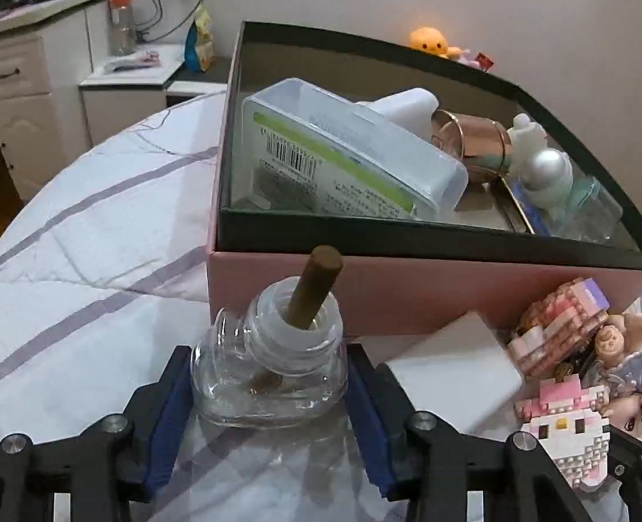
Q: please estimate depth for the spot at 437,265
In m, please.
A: 0.108
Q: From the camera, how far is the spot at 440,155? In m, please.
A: 0.118
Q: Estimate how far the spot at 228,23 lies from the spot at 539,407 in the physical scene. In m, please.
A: 1.367
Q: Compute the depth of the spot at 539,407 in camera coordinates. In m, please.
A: 0.122
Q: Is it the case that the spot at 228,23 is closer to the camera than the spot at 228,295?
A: Nope
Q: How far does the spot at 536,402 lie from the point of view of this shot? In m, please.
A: 0.124
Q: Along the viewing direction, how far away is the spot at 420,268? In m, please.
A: 0.108
